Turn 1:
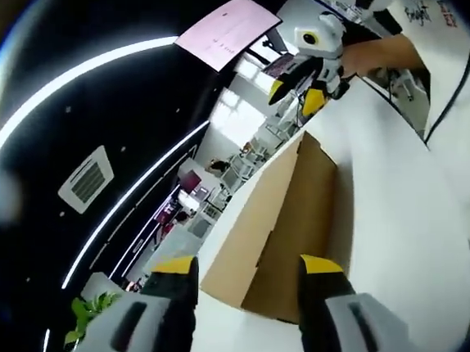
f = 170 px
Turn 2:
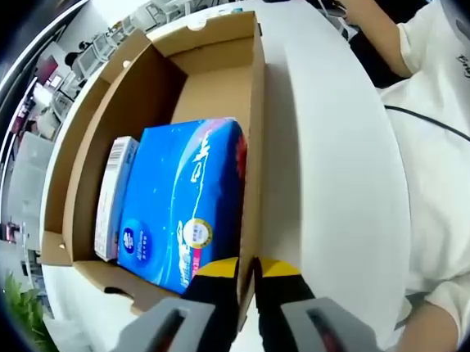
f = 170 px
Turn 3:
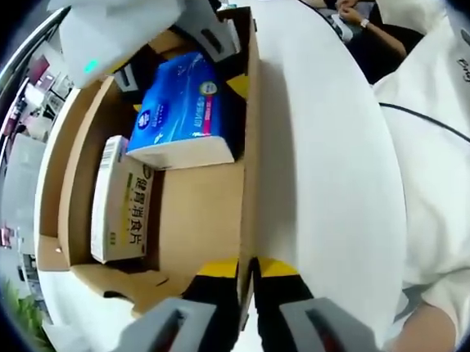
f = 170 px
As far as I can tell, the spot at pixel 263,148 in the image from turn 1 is 483.9 centimeters from the camera.
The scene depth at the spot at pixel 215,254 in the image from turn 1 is 64.5 centimeters.
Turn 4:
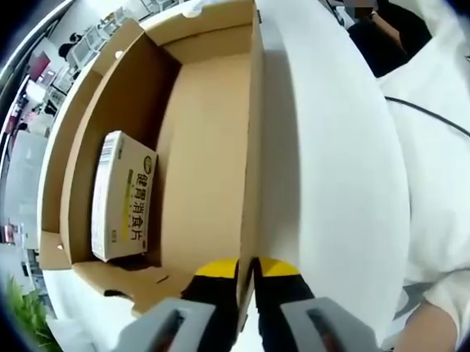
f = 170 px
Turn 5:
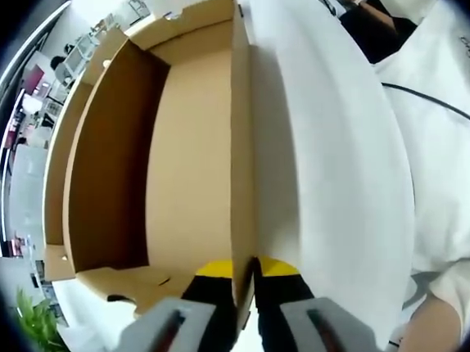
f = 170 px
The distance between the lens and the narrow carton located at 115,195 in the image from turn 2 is 12.6 centimeters.
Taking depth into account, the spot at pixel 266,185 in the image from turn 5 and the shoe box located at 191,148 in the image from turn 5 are 8.8 centimeters apart.
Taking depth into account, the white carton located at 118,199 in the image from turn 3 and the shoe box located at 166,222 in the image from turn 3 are 5.6 centimeters apart.
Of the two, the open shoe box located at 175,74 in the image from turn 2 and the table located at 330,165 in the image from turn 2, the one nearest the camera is the table.
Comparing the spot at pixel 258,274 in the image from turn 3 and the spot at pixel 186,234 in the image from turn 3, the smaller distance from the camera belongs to the spot at pixel 258,274 in the image from turn 3.
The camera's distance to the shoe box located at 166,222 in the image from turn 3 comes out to 16.7 centimeters.
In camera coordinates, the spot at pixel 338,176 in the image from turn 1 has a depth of 27.7 centimeters.
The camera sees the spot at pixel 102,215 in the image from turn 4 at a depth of 11.3 centimeters.
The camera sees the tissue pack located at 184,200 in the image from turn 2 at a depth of 10.9 centimeters.
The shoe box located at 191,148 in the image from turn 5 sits 17.9 centimeters from the camera.
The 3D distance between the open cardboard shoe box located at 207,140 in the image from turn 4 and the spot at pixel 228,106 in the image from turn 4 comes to 4.6 centimeters.
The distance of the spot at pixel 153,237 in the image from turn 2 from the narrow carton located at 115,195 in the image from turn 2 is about 5.9 centimeters.
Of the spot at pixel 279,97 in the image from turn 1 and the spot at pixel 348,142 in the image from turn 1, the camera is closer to the spot at pixel 279,97 in the image from turn 1.
